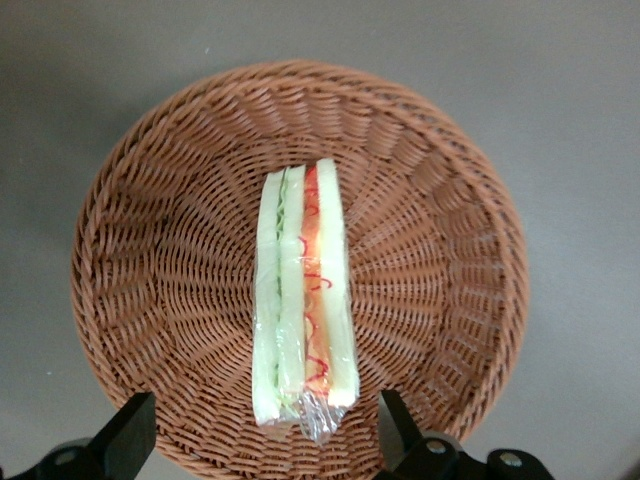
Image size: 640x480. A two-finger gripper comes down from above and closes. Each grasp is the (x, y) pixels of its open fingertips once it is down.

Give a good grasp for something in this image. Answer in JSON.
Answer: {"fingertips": [[230, 350], [382, 343]]}

